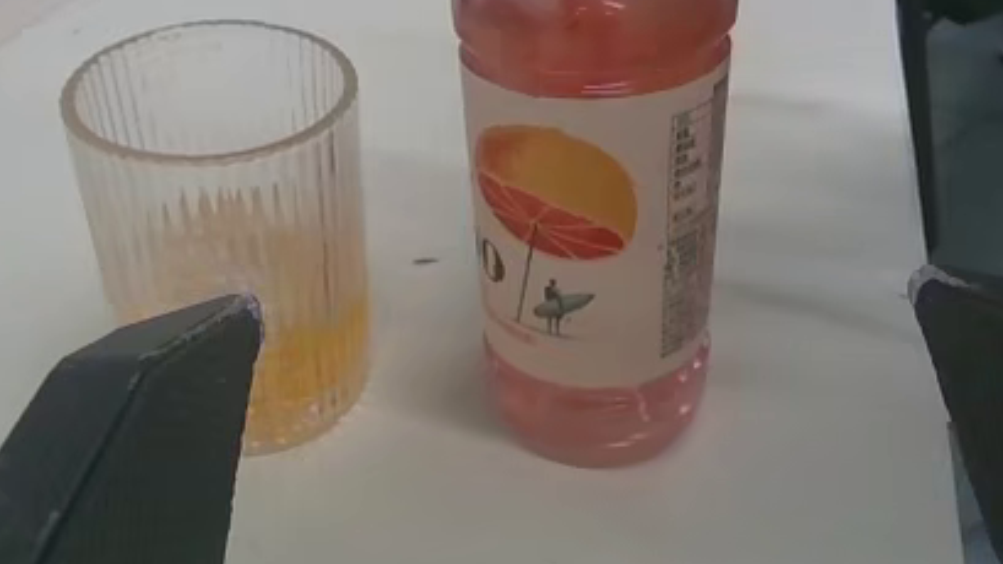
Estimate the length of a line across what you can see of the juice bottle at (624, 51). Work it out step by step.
Actual size ≈ 5.8 cm
Edges: (459, 51), (729, 51)
Size in pixels = 729 - 459 = 270 px
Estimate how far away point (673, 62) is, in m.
0.196
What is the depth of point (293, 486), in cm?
24.6
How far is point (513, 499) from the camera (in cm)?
24.3
